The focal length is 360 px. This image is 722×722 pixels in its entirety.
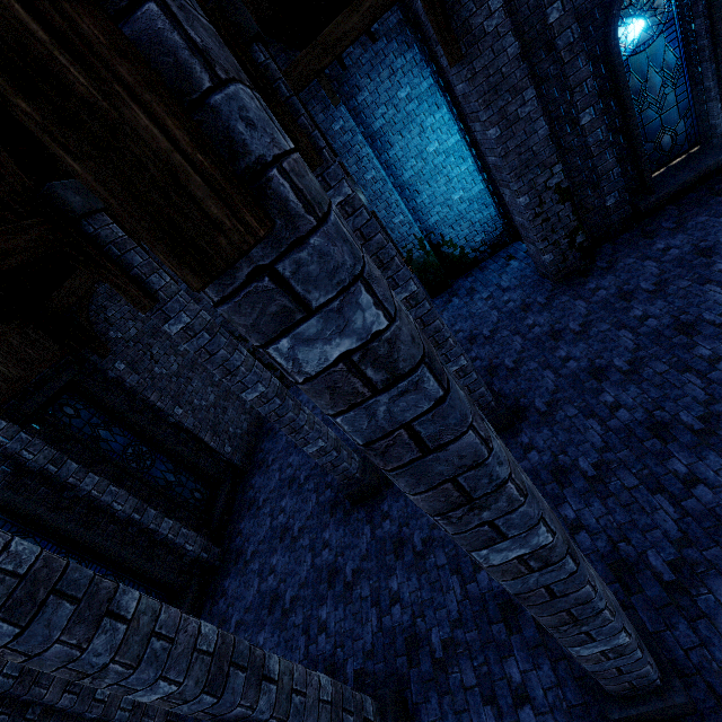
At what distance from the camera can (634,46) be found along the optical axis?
24.0ft

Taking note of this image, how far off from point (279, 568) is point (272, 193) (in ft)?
28.2

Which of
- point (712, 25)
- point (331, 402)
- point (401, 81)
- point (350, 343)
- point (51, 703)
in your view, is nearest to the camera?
point (350, 343)

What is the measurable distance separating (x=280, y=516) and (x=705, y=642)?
7834 mm

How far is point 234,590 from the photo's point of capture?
821 centimetres

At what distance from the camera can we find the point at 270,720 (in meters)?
3.28

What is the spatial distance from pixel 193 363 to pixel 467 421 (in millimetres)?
12397

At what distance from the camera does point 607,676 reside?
3.03 m

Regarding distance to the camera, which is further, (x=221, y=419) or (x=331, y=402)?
(x=221, y=419)

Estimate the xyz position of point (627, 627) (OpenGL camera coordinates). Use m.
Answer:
(1.98, -1.98, -2.68)

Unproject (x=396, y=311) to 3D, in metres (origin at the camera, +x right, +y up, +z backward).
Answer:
(0.13, 0.18, -1.33)

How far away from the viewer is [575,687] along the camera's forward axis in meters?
3.94

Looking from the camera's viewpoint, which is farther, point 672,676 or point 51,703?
point 51,703

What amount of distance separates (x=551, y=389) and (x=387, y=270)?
4091 mm

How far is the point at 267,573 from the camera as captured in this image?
26.1 ft

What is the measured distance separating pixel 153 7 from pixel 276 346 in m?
0.90

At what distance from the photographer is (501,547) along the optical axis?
1.97 meters

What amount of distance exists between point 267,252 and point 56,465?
876 cm

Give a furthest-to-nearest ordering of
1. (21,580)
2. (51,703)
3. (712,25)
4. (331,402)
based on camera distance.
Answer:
(712,25), (51,703), (21,580), (331,402)

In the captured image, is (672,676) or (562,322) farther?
(562,322)

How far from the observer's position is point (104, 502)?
7.63 metres

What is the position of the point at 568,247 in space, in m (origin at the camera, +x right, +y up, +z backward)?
(4.86, 2.66, -8.48)

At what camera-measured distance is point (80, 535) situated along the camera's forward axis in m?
7.12
